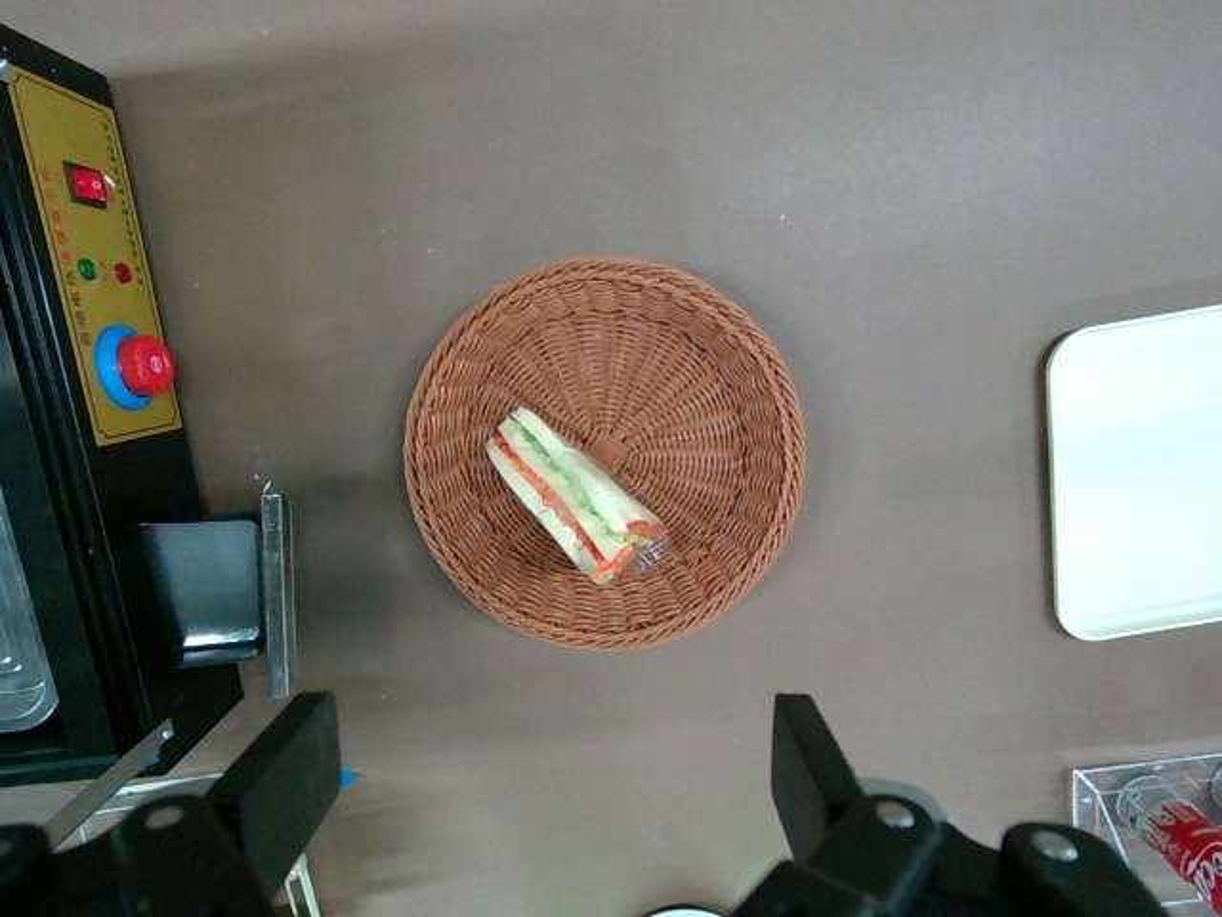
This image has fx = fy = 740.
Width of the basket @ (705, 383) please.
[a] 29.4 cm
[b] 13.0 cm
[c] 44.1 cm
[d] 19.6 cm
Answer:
[a] 29.4 cm
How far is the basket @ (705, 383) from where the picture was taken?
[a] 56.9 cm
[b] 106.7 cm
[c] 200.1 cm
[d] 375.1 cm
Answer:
[a] 56.9 cm
